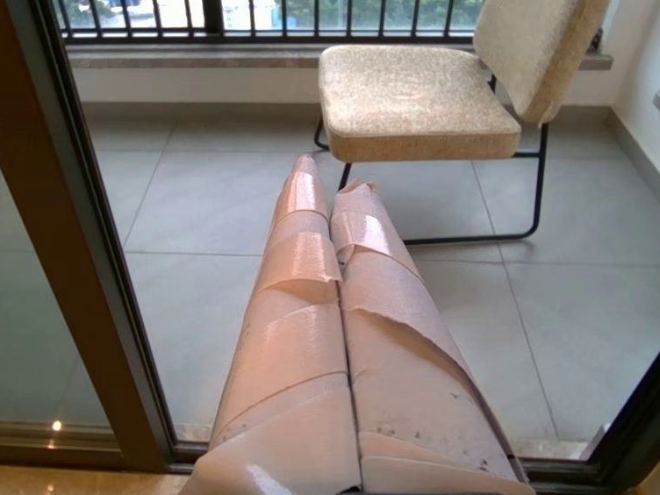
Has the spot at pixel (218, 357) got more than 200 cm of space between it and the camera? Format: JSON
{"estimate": false}
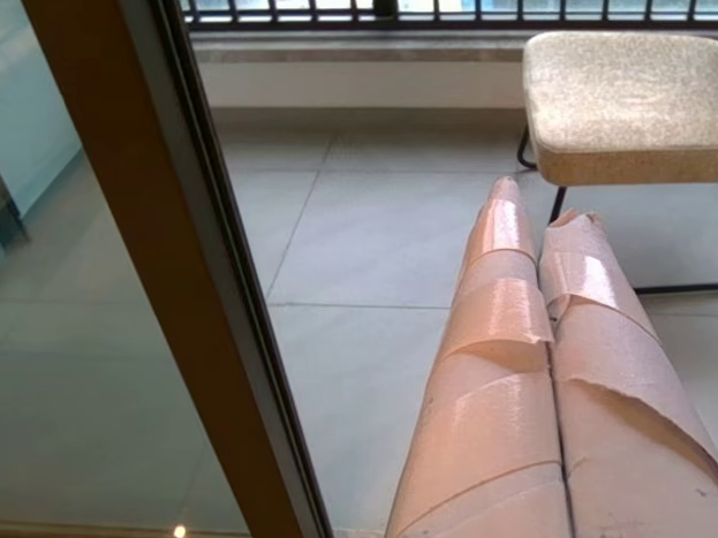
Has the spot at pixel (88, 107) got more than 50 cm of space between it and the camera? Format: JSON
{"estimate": true}
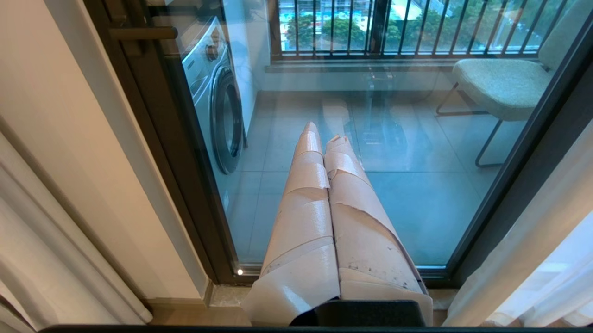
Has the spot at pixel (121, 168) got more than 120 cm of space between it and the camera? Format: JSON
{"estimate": false}
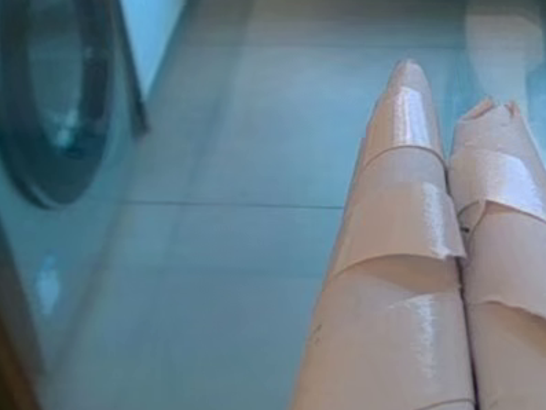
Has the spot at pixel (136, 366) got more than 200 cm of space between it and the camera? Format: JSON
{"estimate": false}
